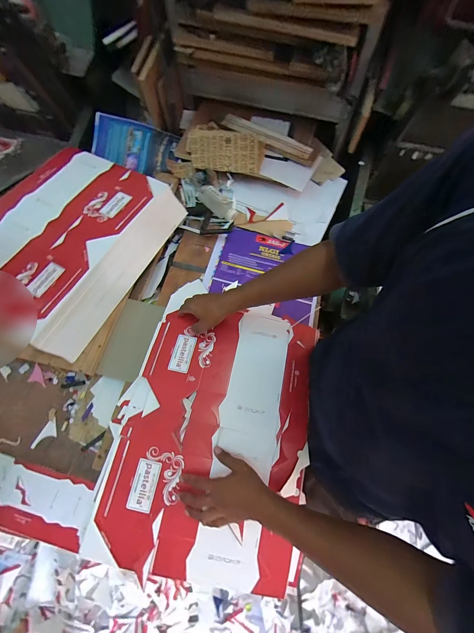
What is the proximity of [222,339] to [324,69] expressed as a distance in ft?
2.636

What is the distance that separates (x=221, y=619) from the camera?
1.030m

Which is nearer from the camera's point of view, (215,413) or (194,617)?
(215,413)

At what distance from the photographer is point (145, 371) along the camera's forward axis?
1.967 feet

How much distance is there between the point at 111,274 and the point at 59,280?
0.118 meters

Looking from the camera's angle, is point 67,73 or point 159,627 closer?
point 67,73

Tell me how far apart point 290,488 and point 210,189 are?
0.843m

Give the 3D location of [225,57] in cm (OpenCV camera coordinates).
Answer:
(-3.6, -78.1, 77.2)

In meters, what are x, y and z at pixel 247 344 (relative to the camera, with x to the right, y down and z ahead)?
(0.027, 0.068, 0.626)

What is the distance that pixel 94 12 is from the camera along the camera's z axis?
2.879 feet

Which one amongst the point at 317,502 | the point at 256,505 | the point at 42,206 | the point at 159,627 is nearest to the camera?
the point at 256,505

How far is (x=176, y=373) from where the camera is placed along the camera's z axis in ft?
1.937

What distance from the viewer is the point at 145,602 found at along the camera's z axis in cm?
103.8

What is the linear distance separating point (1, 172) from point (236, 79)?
35.65 inches

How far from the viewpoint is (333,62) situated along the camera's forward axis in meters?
0.679

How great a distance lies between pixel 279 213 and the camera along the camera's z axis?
84.6 cm

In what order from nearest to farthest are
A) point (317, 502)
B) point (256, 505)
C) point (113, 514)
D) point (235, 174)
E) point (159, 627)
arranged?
point (256, 505), point (113, 514), point (317, 502), point (235, 174), point (159, 627)

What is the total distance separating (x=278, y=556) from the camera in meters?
0.505

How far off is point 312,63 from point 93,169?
69.6 cm

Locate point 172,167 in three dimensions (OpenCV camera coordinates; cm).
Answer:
(-22.6, -52.5, 90.1)

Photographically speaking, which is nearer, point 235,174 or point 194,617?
point 235,174

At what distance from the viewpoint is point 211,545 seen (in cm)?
48.8

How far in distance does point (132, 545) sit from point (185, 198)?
957 mm
